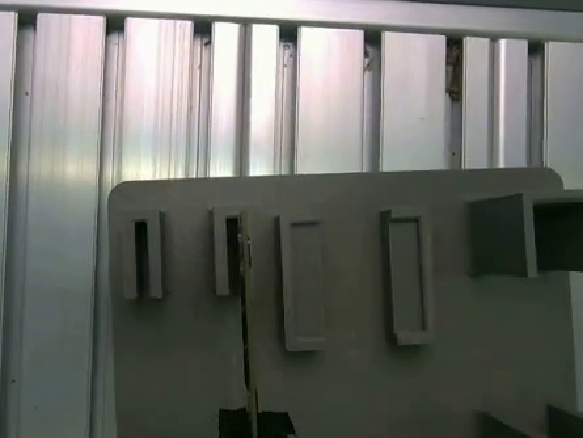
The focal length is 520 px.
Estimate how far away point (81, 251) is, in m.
0.231
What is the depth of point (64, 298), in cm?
23.0
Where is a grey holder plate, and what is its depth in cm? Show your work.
Pixel: (398, 338)
Opposite edges: (115, 359), (572, 345)
Apparent size = √((572 − 115)² + (359 − 345)²) = 457 px
True size ≈ 20.4 cm
Distance = focal length × true size ÷ apparent size = 520 × 20.4 ÷ 457 = 23.2 cm
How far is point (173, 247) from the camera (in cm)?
22.4
